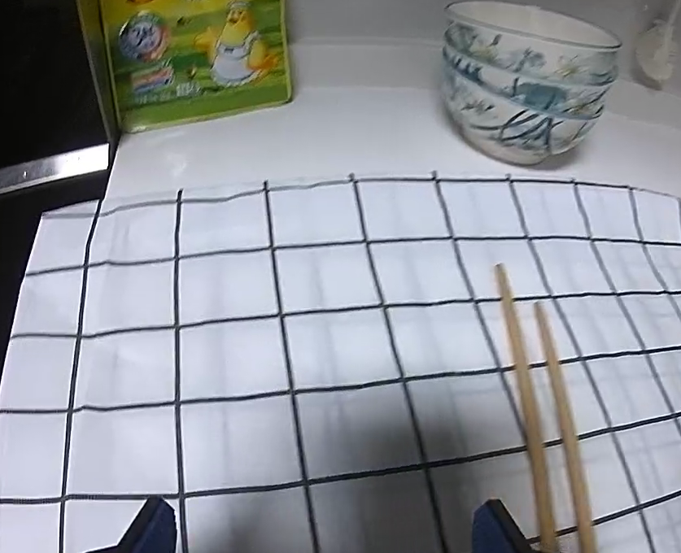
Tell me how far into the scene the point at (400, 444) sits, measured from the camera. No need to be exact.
Approx. 7 inches.
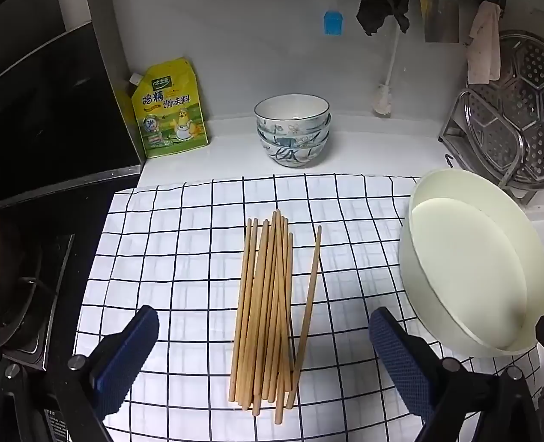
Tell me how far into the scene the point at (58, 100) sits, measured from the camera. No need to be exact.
Approx. 12 inches.
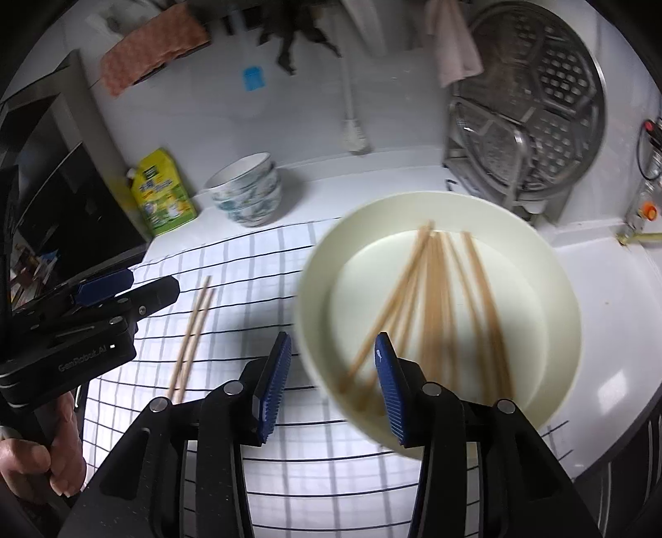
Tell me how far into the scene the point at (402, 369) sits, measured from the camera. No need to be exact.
Approx. 3 inches.
